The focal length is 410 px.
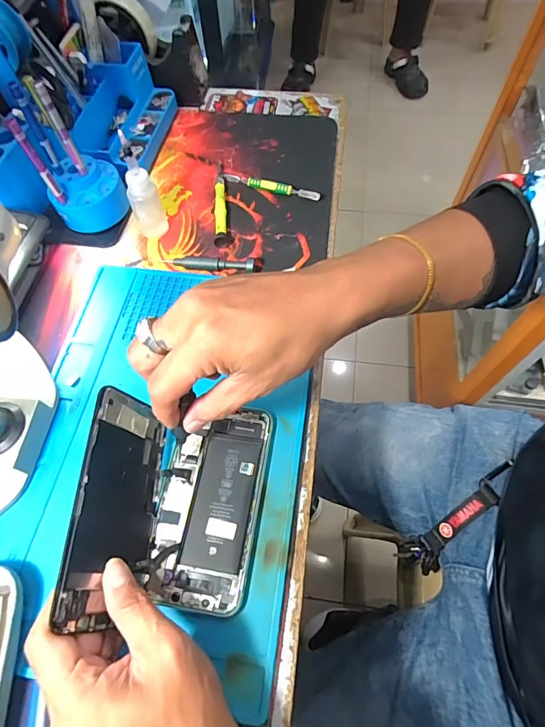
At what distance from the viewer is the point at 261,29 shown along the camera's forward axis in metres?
1.740

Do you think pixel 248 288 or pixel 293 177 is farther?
pixel 293 177

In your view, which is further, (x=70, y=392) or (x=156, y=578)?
(x=70, y=392)

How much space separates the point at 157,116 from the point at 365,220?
1057 mm

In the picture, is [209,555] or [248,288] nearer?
[248,288]

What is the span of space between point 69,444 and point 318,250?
30.2 centimetres

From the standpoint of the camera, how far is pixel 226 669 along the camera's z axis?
266mm

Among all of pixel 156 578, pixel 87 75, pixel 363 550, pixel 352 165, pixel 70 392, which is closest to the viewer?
pixel 156 578

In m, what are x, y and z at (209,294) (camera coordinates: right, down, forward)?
(-0.035, -0.039, 0.232)

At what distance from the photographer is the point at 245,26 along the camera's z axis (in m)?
1.702

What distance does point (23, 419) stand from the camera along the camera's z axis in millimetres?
329

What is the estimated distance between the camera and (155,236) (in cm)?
44.7

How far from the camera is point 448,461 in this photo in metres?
0.471

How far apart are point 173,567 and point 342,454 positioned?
258 mm

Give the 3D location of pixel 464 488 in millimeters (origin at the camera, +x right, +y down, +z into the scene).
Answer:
(214, 139, 457)

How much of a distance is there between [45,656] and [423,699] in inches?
14.69

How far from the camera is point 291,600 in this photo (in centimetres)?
29.0

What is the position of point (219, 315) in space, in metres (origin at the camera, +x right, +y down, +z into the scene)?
(-0.028, -0.026, 0.221)

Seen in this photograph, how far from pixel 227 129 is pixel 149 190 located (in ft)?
0.622

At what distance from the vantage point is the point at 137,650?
224mm

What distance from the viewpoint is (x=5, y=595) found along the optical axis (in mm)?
277

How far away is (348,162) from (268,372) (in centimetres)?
165.4

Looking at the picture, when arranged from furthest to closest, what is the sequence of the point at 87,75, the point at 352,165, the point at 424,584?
1. the point at 352,165
2. the point at 424,584
3. the point at 87,75
